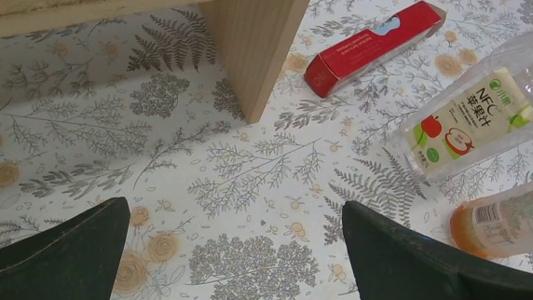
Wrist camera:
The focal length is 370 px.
**Question:** Which direction, right or left, gets the orange bottle located at (x=500, y=225) over to the red box located at (x=358, y=54)?
a) right b) left
**Answer:** b

**Question:** On screen, must the orange bottle located at (x=500, y=225) move down or up to reach the apple label located at (x=492, y=109)?
a) down b) up
**Answer:** b

**Question:** The red box located at (x=358, y=54): which way does the apple label located at (x=492, y=109) have to move to get there, right or left?
a) right b) left
**Answer:** b

**Question:** To be placed on the red box located at (x=358, y=54), does the apple label located at (x=492, y=109) have to go down or up in the frame?
a) down b) up
**Answer:** b

**Question:** Is the apple label located at (x=492, y=109) too wide to go between the gripper's fingers at their full opening of 9 cm?
a) Yes b) No
**Answer:** b

